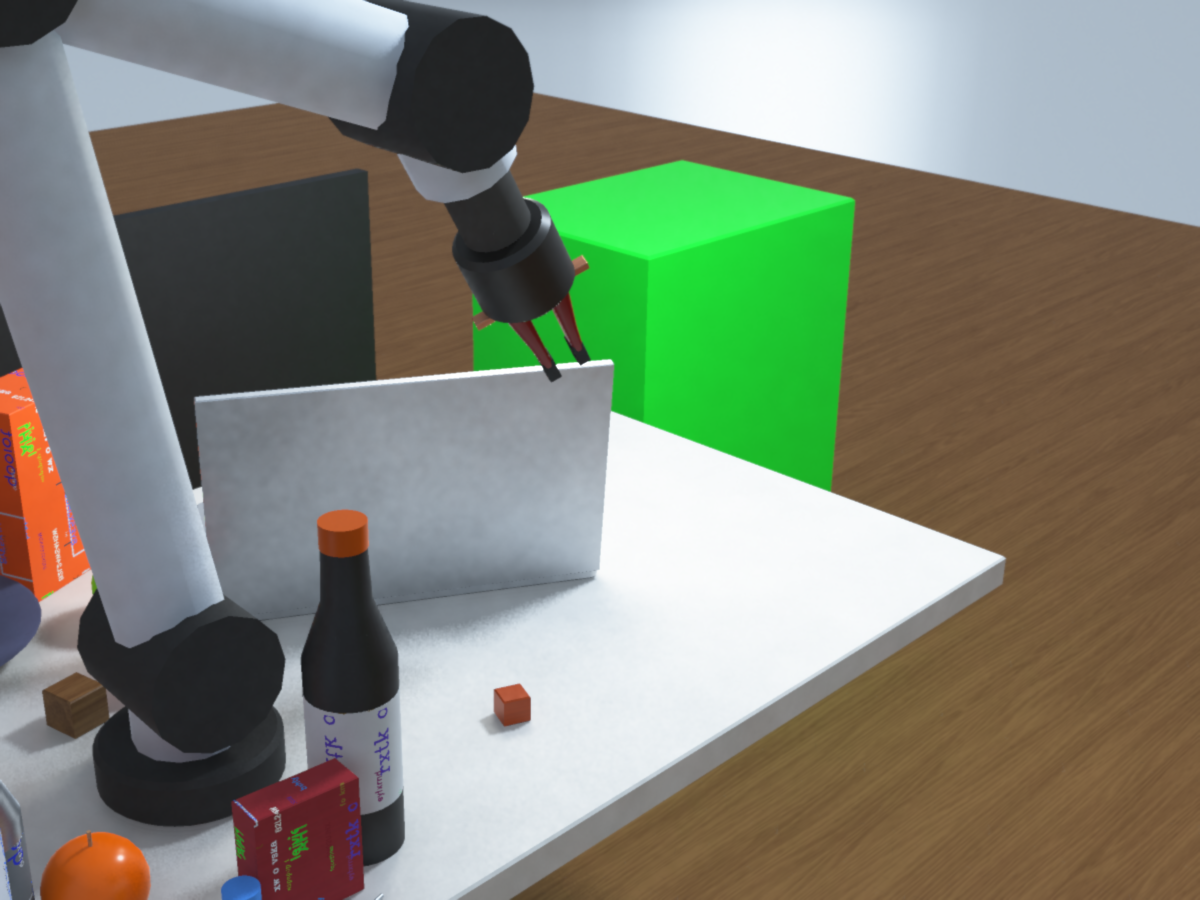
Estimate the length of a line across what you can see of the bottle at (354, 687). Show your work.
True size ≈ 5.9 cm
Edges: (302, 691), (399, 685)
Size in pixels = sqrt((399 - 302)^2 + (691 - 685)^2) = 97 px
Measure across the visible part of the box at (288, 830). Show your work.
True size ≈ 7.7 cm
Edges: (234, 834), (360, 827)
Size in pixels = sqrt((360 - 234)^2 + (834 - 827)^2) = 126 px
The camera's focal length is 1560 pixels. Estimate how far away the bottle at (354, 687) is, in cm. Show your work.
Distance from the camera = focal length * true size / size in pixels = 1560 * 5.9 / 97 = 94.9 cm
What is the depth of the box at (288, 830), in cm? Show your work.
Distance from the camera = focal length * true size / size in pixels = 1560 * 7.7 / 126 = 95.3 cm
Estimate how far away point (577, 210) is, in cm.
223.8
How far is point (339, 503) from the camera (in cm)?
124.4
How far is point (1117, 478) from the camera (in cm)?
313.0
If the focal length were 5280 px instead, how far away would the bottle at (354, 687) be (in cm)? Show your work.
Distance from the camera = focal length * true size / size in pixels = 5280 * 5.9 / 97 = 321.2 cm
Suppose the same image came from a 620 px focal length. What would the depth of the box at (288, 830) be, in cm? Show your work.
Distance from the camera = focal length * true size / size in pixels = 620 * 7.7 / 126 = 37.9 cm
